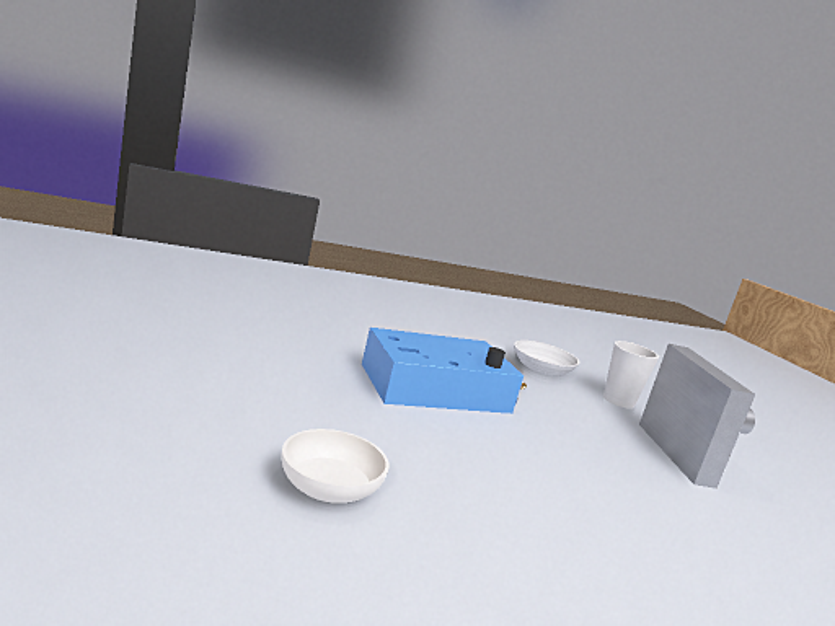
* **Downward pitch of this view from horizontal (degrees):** 15 deg
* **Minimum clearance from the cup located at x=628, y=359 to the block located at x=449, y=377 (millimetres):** 180 mm
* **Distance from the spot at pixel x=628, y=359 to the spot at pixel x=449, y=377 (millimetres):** 287 mm
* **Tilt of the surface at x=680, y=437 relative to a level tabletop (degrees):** 90 deg
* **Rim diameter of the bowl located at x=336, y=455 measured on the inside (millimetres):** 83 mm
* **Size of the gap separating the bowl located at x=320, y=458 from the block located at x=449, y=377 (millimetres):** 144 mm
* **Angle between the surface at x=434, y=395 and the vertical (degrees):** 0 deg
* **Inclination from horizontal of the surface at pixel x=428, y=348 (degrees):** 0 deg
